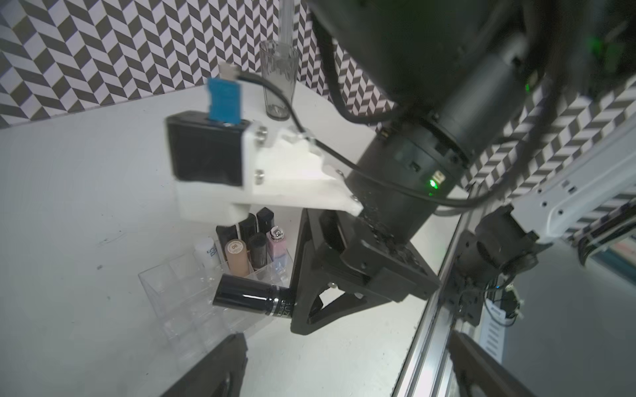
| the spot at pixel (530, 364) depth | 0.357 m |
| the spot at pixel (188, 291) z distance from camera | 0.295 m |
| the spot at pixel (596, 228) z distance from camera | 0.546 m |
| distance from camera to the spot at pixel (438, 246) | 0.463 m |
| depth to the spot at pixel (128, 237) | 0.317 m |
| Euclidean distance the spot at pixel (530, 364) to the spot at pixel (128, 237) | 0.642 m |
